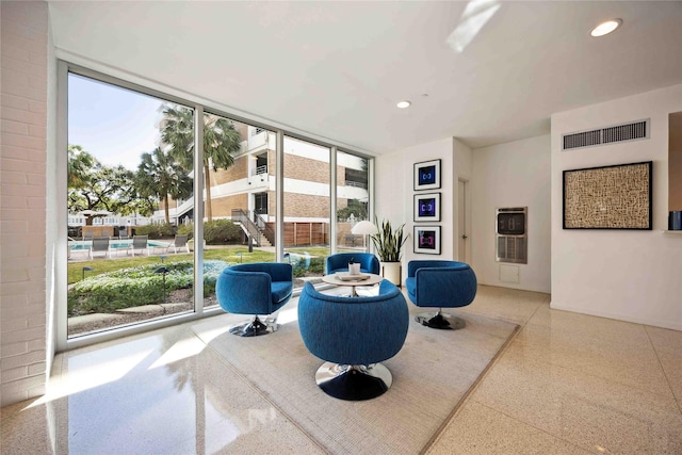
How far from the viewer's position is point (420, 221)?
18.4 ft

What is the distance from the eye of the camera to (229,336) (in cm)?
312

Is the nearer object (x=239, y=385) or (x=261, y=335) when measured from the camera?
(x=239, y=385)

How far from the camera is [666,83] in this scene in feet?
10.6

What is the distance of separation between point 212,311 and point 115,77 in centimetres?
297

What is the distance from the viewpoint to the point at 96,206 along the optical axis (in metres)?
3.03

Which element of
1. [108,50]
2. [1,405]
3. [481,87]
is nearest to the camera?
[1,405]

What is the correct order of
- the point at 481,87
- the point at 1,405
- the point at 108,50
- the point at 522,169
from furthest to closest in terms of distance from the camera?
1. the point at 522,169
2. the point at 481,87
3. the point at 108,50
4. the point at 1,405

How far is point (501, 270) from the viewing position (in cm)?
558

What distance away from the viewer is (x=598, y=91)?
11.2 feet

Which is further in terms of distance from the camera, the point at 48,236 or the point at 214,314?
the point at 214,314

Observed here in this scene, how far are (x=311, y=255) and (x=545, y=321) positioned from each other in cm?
365

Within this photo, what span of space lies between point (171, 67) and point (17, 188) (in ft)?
5.65

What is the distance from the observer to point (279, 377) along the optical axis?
230cm

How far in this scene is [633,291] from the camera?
3.56m

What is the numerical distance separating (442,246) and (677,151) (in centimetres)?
370

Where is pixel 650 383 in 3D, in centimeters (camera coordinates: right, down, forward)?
(244, 122, 222)

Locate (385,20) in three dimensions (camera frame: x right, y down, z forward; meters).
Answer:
(0.35, -1.65, 2.24)

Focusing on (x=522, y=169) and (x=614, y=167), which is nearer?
(x=614, y=167)

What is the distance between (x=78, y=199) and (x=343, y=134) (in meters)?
3.76

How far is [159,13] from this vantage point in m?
2.19

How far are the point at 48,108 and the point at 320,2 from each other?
225cm

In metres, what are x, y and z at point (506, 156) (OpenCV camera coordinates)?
(3.25, -1.40, 5.52)
